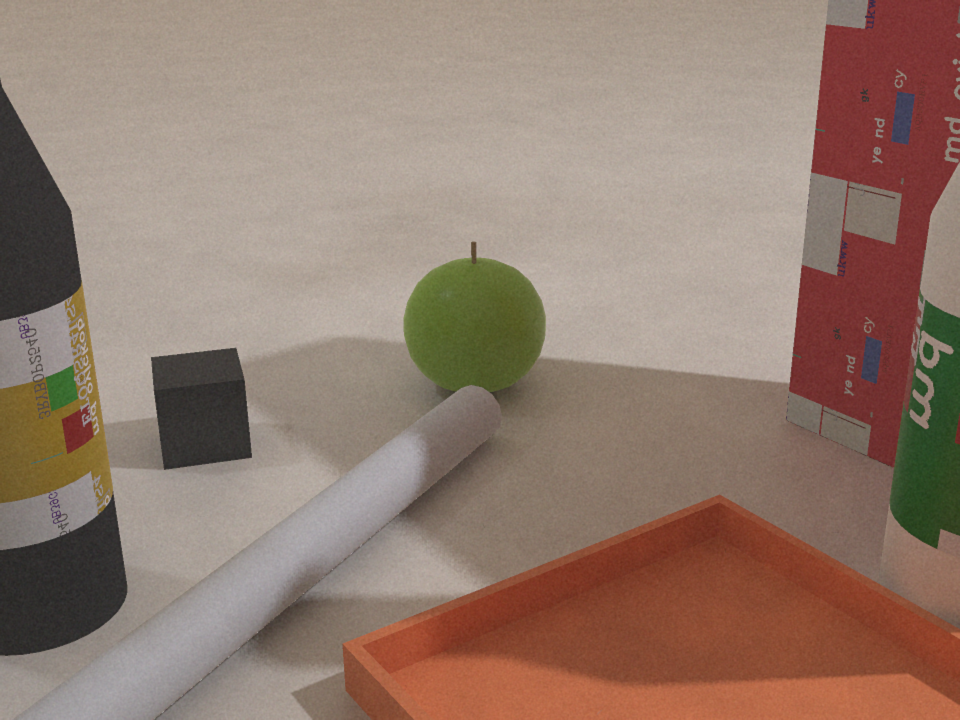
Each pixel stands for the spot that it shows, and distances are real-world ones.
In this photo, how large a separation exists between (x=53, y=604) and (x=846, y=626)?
26.0cm

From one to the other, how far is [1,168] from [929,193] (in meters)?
0.329

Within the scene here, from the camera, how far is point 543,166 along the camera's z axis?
99.7 cm

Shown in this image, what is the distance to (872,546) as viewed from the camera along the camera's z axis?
17.24 inches

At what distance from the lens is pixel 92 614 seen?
1.285ft

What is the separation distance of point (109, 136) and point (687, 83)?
0.655m

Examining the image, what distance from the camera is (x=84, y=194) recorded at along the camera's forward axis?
0.927m

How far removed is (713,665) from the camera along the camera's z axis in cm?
36.9

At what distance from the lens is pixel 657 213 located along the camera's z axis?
85.9cm

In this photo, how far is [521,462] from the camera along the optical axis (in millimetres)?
502

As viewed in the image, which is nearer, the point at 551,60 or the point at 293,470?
the point at 293,470

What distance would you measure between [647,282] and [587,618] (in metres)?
0.358

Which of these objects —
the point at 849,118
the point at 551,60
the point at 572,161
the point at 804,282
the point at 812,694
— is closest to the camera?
the point at 812,694

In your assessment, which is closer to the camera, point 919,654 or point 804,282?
point 919,654

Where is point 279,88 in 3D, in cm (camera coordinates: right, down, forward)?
(-23.4, -31.7, 136.5)

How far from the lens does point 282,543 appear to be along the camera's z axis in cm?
39.7

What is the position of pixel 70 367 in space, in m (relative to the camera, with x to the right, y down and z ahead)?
(-0.127, 0.002, 0.363)

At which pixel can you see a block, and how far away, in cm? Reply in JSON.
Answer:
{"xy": [201, 408], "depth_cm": 49.4}
